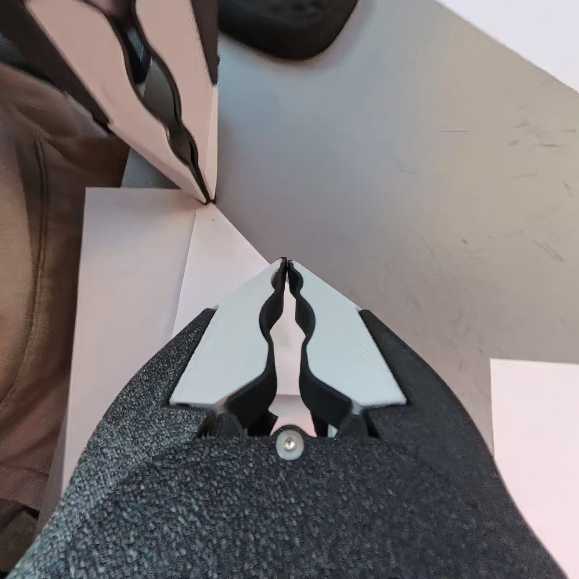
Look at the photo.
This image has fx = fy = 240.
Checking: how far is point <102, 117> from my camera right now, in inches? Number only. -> 4.7
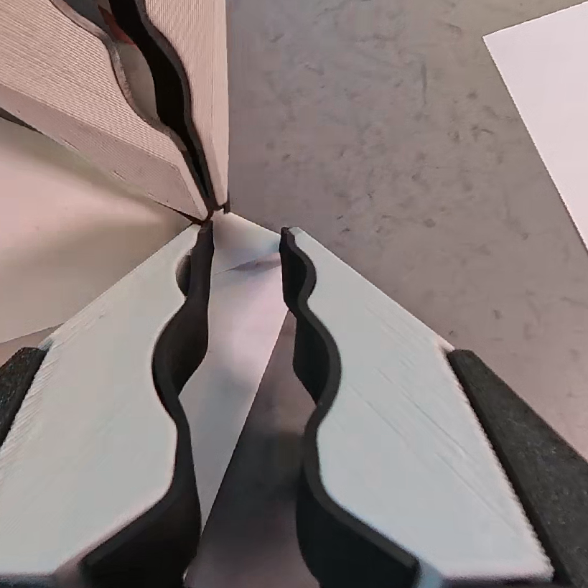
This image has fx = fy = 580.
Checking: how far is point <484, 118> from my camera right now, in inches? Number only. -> 6.8
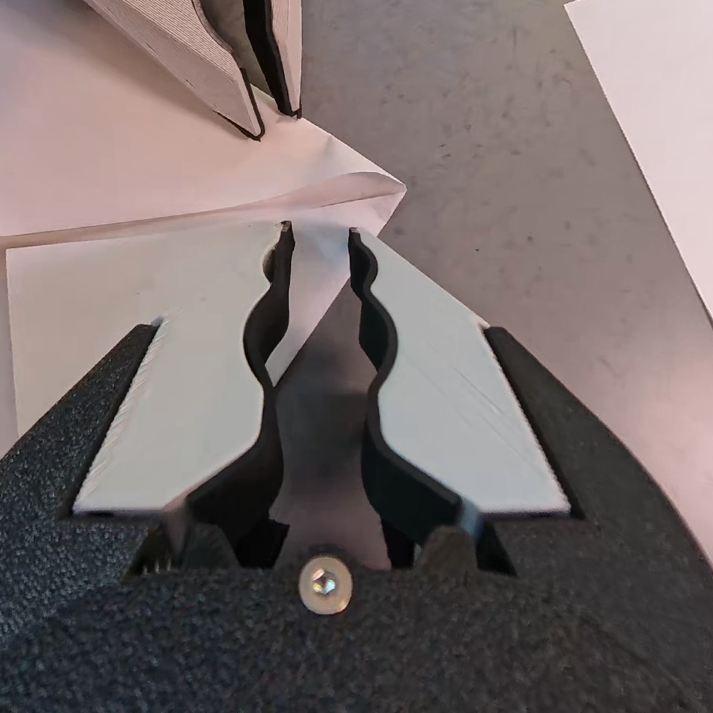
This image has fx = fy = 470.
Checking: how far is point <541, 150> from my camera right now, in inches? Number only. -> 6.3
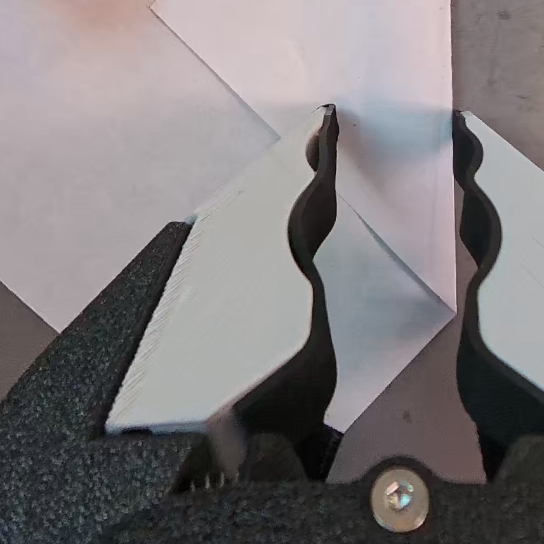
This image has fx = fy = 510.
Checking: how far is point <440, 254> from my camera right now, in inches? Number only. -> 5.9
